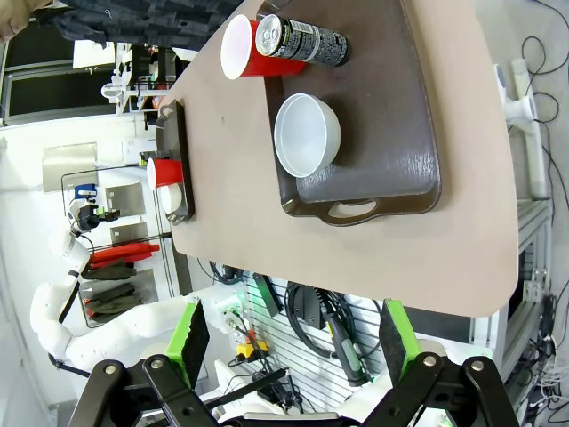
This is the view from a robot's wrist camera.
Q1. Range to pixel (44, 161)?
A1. 351.9 cm

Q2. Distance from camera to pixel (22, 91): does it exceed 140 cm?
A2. yes

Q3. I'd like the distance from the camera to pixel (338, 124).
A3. 40.3 cm

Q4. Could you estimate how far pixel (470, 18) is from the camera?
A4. 25.1 cm

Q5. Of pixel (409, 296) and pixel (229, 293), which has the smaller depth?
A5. pixel (409, 296)

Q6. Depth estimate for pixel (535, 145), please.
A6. 90.0 cm

